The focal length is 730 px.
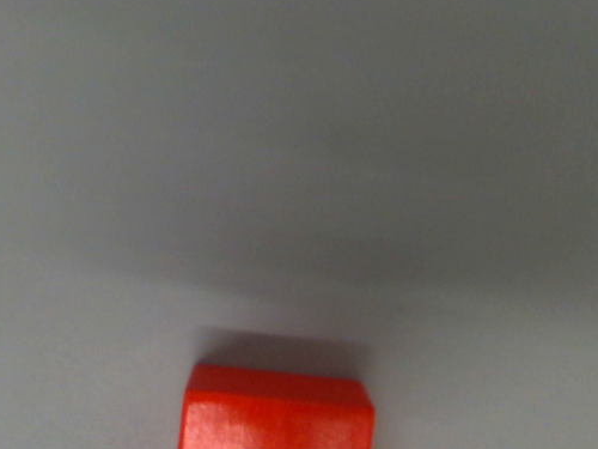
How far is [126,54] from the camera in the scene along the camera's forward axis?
0.178m

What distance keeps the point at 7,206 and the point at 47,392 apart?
0.157 feet

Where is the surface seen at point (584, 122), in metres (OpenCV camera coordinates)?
(0.071, -0.025, 0.185)

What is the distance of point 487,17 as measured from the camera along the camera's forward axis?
7.15 inches

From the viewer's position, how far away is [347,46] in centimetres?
18.0

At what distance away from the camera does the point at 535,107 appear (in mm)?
184

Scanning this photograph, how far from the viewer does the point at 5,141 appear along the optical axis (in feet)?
0.585

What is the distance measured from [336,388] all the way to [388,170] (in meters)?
0.056

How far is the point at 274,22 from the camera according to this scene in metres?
0.179

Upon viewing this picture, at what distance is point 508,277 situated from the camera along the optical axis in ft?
0.617

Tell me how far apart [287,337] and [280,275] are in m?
0.016

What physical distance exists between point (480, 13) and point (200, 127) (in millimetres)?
74

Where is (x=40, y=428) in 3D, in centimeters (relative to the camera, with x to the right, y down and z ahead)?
(-6.6, 5.2, 18.5)

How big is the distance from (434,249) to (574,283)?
3.7 cm

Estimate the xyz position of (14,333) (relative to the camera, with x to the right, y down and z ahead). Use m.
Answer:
(-0.071, 0.027, 0.183)

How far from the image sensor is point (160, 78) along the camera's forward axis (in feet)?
0.587

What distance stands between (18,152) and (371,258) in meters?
0.091

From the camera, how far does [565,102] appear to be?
0.185 m
